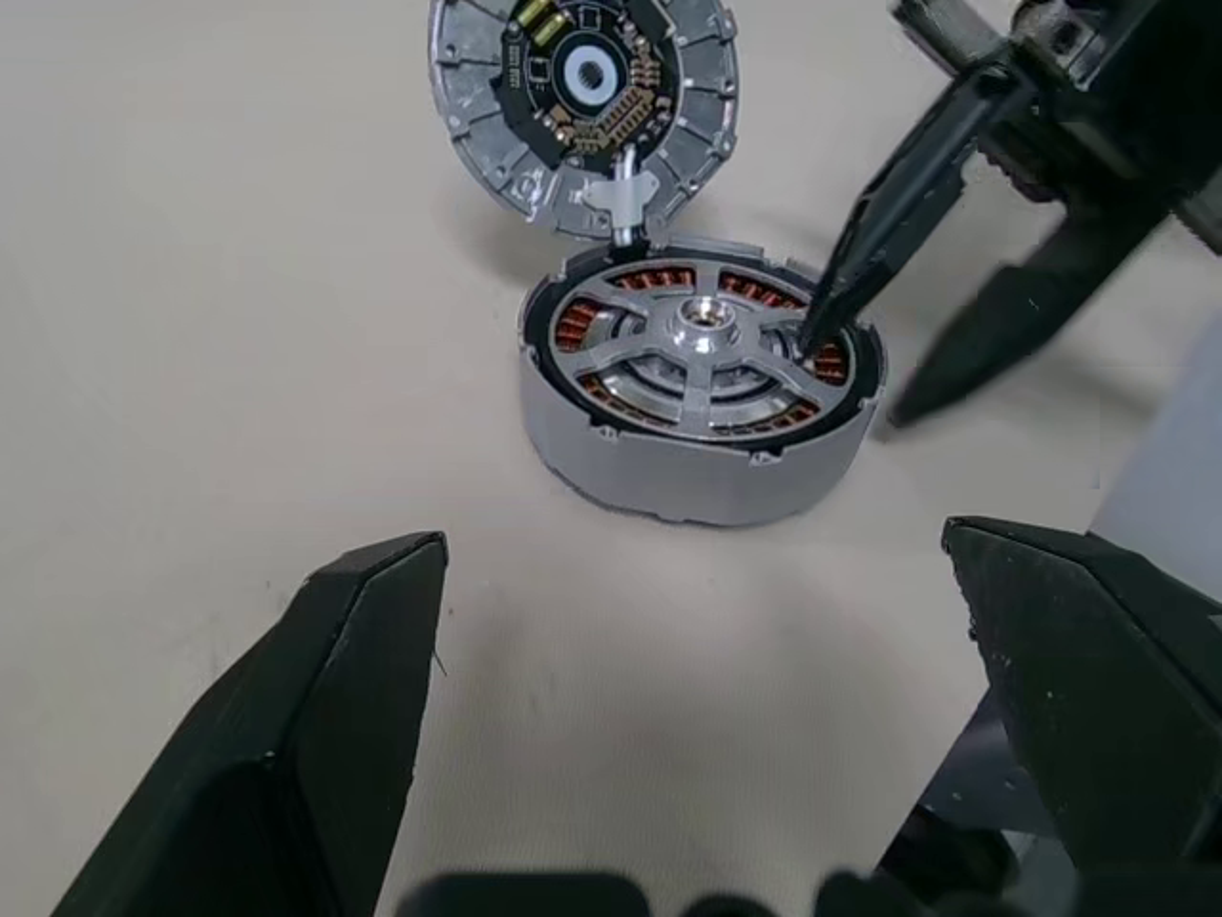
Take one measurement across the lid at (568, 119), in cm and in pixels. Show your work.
Real size ≈ 7.5 cm
Edges: (445, 119), (736, 119)
Size in pixels = 736 − 445 = 291 px
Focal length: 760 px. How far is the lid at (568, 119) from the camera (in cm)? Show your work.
Depth = focal length × real size / size in pixels = 760 × 7.5 / 291 = 19.6 cm
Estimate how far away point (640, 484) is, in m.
0.168
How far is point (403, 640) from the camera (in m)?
0.086
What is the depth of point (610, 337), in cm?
18.1
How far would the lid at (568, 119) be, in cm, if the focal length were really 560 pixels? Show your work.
Depth = focal length × real size / size in pixels = 560 × 7.5 / 291 = 14.4 cm
